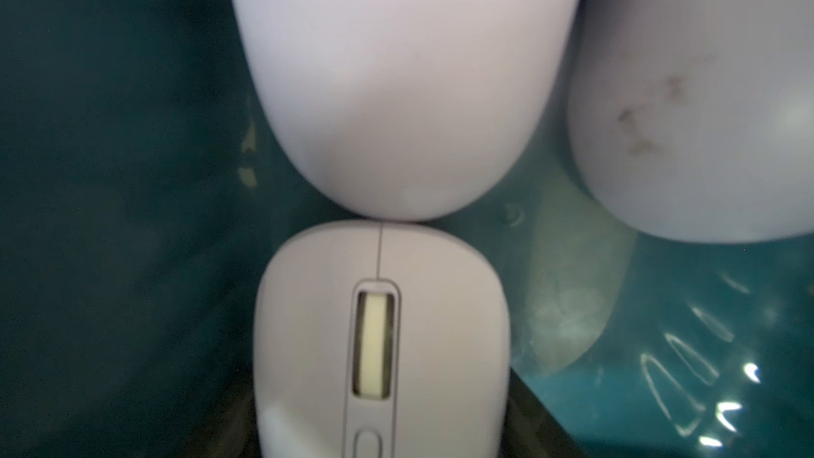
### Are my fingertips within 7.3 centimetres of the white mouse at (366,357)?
yes

